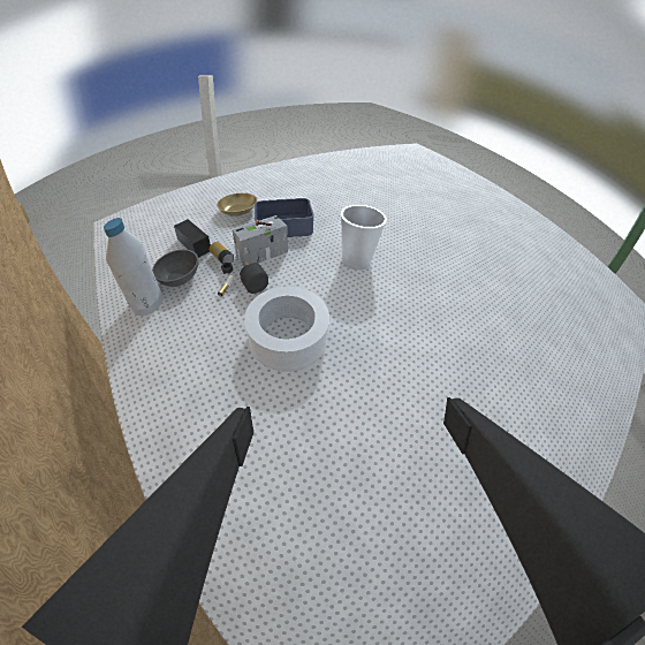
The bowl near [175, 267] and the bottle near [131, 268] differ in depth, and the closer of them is the bottle.
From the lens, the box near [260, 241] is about 51 centimetres away.
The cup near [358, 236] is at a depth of 48 centimetres.
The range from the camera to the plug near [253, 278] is 47 centimetres.
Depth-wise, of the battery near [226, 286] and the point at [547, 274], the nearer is the battery near [226, 286].
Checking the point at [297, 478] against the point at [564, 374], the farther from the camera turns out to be the point at [564, 374].
